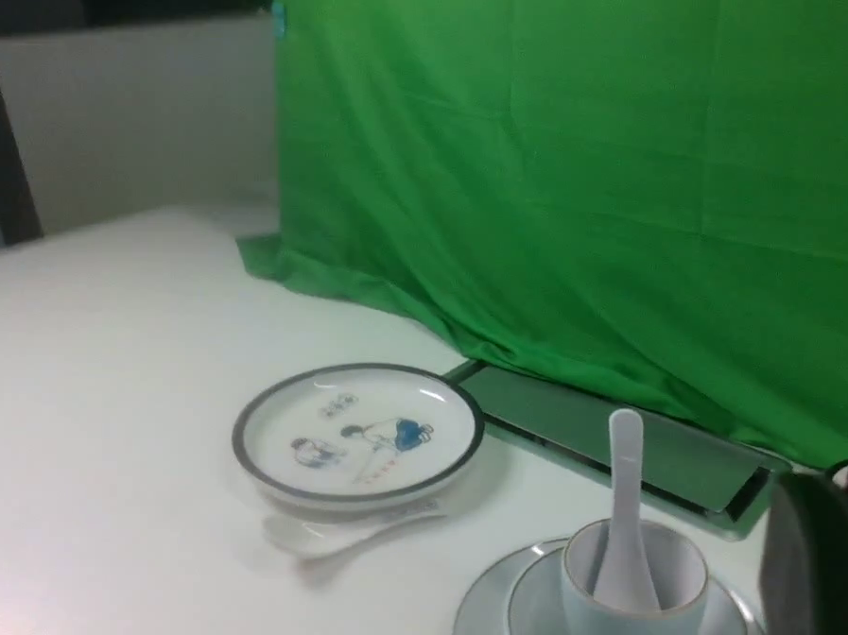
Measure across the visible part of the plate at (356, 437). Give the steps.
True size ≈ 18.5 cm
Opposite edges: (233, 437), (481, 437)
Apparent size = 481 - 233 = 248 px
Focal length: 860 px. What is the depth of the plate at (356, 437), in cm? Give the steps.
Depth = focal length · true size / apparent size = 860 · 18.5 / 248 = 64.2 cm
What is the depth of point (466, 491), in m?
0.63
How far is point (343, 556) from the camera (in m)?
0.56
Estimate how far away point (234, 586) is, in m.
0.53
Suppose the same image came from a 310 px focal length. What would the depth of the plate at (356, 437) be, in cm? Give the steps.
Depth = focal length · true size / apparent size = 310 · 18.5 / 248 = 23.1 cm
